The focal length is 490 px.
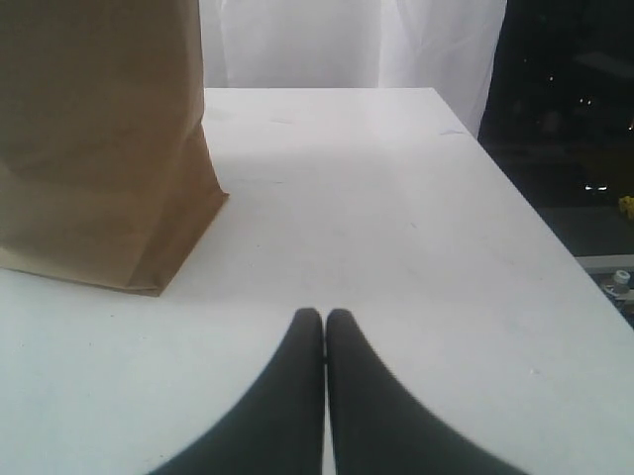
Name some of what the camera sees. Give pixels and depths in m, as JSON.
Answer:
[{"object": "table", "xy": [396, 219], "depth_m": 0.453}, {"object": "bag", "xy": [98, 140], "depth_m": 0.275}]

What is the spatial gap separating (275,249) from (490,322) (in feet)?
0.567

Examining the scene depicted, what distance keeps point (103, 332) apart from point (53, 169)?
10.7 centimetres

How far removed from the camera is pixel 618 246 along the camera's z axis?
64.75 inches

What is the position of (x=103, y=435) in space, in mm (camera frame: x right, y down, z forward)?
(-112, 115, 260)

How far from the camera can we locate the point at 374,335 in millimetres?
335

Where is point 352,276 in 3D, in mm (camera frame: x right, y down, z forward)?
(29, 46, 382)

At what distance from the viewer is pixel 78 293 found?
33.8 cm

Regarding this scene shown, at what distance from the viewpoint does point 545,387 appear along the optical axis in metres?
0.314

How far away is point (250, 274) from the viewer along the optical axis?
0.372 metres

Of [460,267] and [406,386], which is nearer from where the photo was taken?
[406,386]

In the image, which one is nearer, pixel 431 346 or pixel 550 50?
pixel 431 346

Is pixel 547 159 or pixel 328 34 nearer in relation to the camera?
pixel 328 34

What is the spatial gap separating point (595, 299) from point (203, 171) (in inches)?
13.14

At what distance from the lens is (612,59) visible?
5.953 ft

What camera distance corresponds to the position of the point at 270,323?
33.4 centimetres

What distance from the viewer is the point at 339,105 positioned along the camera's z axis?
2.153ft

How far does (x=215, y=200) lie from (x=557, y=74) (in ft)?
5.885
